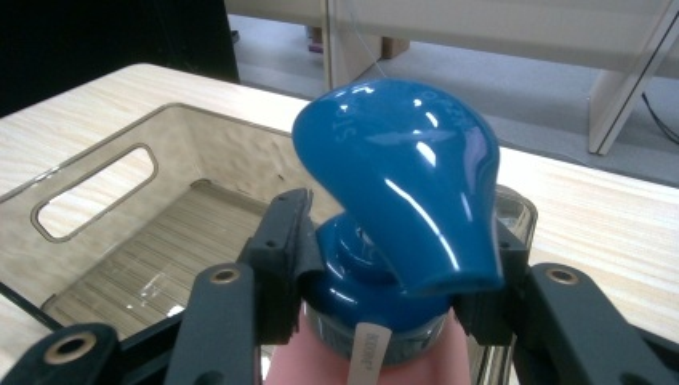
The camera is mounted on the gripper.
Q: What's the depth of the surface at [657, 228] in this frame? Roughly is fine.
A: 0.25 m
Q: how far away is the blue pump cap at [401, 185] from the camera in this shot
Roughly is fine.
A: 0.06 m
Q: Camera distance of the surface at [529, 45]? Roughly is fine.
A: 1.20 m
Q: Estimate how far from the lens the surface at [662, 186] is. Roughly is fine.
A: 0.29 m
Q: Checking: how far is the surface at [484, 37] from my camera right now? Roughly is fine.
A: 1.24 m
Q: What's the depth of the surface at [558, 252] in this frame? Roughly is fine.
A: 0.24 m
